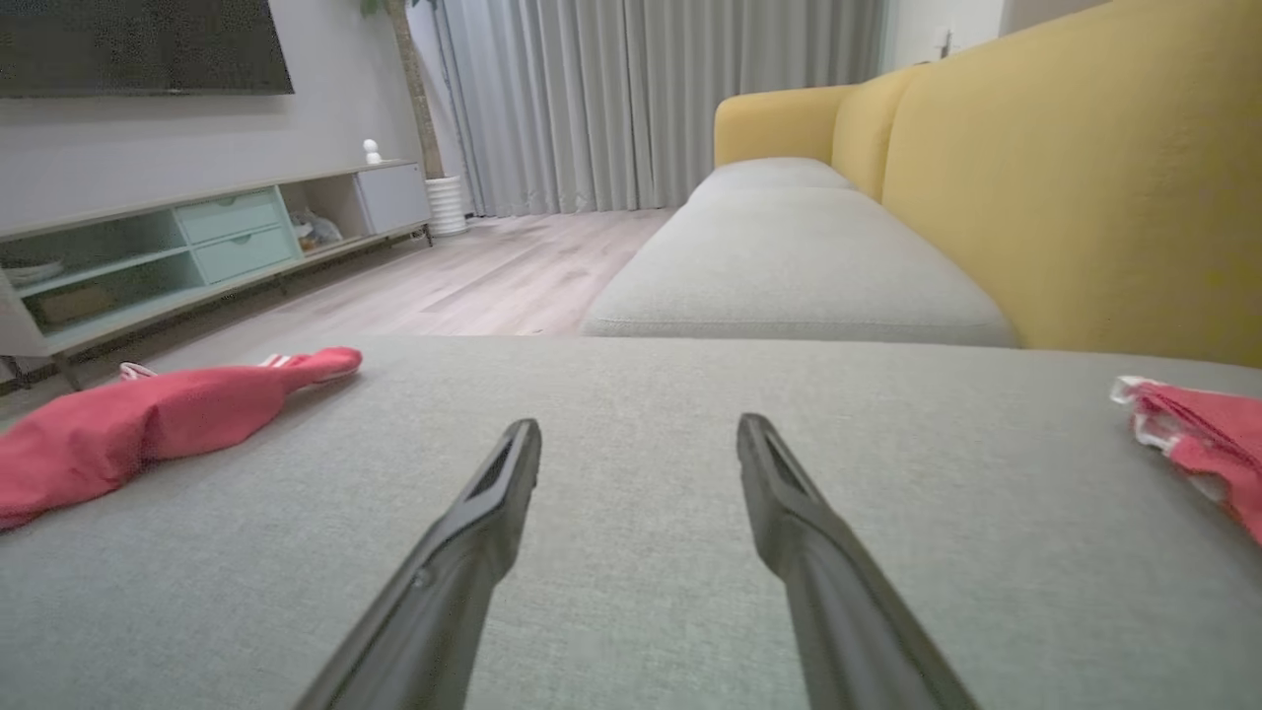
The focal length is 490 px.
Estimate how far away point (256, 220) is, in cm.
195.1
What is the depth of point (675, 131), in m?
3.343
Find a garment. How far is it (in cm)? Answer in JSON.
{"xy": [149, 420], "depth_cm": 31.0}
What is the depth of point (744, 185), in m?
1.585
